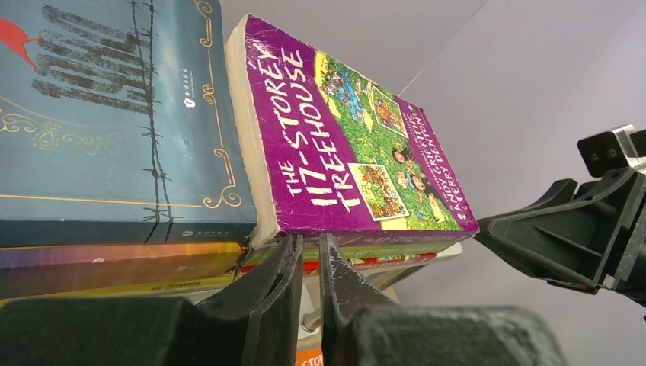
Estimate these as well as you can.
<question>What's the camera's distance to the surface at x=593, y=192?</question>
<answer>Around 255 mm.</answer>
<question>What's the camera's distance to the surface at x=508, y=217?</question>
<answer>Around 253 mm.</answer>
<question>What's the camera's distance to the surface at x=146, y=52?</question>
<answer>Around 148 mm.</answer>
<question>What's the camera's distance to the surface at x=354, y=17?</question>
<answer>Around 609 mm.</answer>
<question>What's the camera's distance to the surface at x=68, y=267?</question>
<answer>Around 108 mm.</answer>
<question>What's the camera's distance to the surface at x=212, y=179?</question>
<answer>Around 137 mm.</answer>
